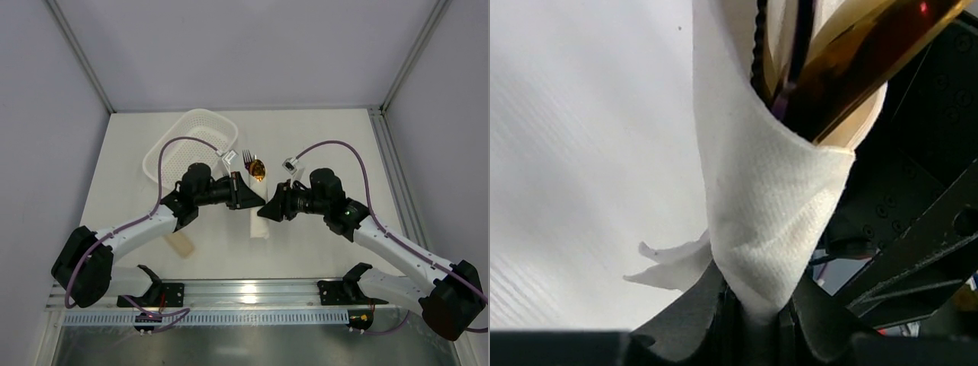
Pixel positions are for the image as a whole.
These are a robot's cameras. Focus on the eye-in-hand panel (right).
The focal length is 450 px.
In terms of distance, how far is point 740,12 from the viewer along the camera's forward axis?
0.249ft

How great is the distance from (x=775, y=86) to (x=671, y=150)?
0.336 m

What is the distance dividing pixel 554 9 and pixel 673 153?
0.147m

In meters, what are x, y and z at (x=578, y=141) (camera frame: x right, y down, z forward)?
(-0.113, -0.031, 0.335)

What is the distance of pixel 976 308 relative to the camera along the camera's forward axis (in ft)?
12.663

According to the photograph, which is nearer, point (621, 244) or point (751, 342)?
point (751, 342)

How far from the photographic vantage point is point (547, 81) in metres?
0.323

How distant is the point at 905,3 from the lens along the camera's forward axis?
75mm

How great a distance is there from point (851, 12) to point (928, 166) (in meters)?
0.107

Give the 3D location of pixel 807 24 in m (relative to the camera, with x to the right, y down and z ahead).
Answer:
(0.013, -0.028, 0.079)

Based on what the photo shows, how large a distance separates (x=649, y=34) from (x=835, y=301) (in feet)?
1.229

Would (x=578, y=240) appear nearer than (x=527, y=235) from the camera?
No

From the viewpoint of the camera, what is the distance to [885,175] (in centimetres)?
18.3

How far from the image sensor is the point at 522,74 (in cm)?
30.8

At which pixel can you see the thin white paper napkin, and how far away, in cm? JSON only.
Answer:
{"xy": [763, 187], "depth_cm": 8.2}

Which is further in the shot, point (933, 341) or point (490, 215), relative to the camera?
point (490, 215)

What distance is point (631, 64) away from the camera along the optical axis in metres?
0.391

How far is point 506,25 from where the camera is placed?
30.5 cm
